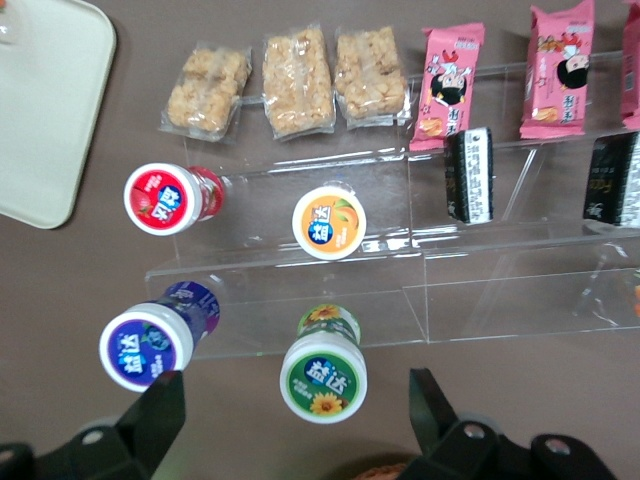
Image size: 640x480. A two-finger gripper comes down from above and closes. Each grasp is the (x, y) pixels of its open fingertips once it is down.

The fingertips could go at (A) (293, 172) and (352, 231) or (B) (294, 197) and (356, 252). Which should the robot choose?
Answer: B

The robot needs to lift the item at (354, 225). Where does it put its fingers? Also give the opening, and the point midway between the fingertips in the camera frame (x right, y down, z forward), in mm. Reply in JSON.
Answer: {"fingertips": [[286, 202], [373, 237]], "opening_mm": 76, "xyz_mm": [5, -17, 313]}

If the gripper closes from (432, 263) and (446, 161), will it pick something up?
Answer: No

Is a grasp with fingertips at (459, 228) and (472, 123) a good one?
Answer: Yes

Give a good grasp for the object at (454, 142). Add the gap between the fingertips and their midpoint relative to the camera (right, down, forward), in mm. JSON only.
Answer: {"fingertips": [[432, 178], [496, 171]], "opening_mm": 55, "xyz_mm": [119, -56, 328]}

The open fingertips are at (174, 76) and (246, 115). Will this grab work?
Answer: Yes

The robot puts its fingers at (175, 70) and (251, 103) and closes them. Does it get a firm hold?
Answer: Yes

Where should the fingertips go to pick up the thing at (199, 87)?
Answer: [[173, 79], [249, 104]]

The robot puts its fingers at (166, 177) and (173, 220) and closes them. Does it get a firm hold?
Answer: No

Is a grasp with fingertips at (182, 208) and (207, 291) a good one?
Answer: No

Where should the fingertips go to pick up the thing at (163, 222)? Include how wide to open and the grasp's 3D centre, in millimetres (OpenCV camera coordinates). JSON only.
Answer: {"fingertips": [[169, 152], [183, 243]], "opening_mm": 74, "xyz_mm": [-122, -34, 316]}

